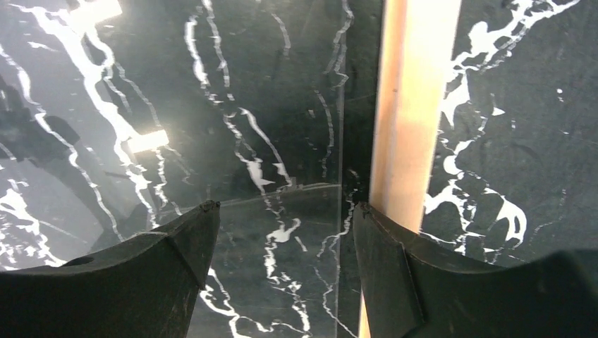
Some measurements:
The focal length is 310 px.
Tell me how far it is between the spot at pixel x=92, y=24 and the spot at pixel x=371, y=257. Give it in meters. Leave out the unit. 0.148
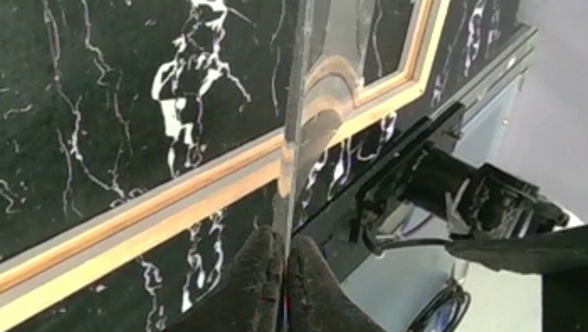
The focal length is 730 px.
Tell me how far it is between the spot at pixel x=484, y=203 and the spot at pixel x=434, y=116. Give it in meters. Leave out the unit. 0.115
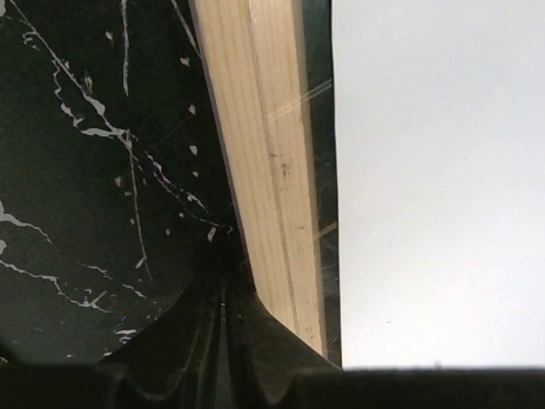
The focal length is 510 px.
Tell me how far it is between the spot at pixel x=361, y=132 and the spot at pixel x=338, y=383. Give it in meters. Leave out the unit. 0.098
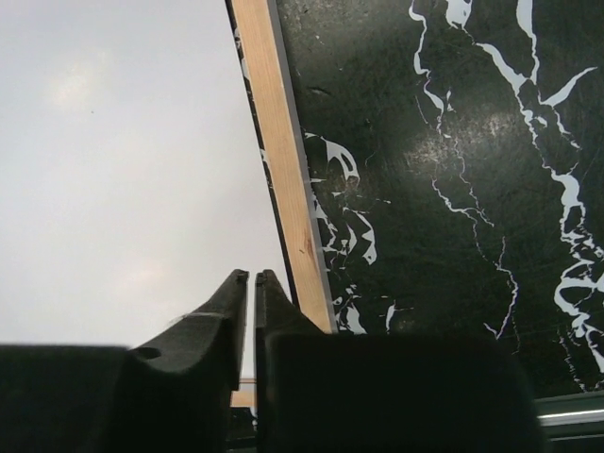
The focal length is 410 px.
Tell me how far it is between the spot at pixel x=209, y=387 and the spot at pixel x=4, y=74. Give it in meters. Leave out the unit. 0.257
